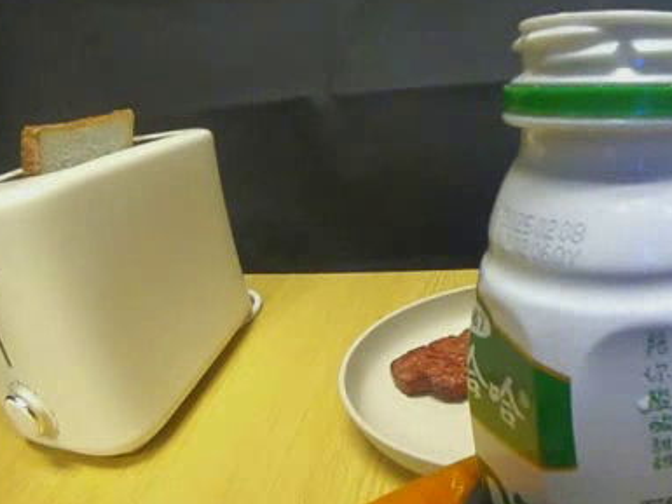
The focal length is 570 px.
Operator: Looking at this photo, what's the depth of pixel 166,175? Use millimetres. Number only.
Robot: 327
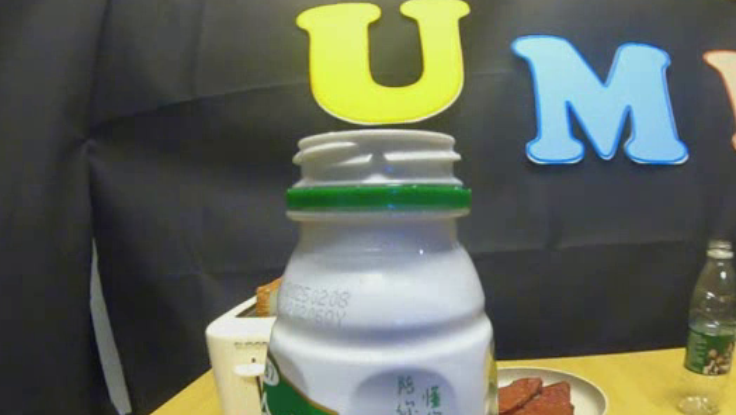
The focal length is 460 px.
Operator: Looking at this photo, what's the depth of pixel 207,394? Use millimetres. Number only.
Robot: 521
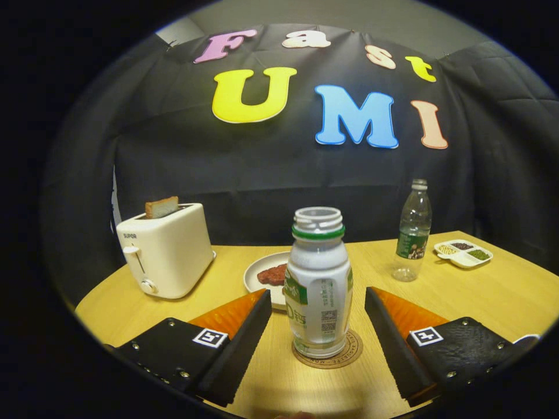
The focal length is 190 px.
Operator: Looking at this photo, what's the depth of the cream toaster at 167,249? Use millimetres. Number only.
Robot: 257
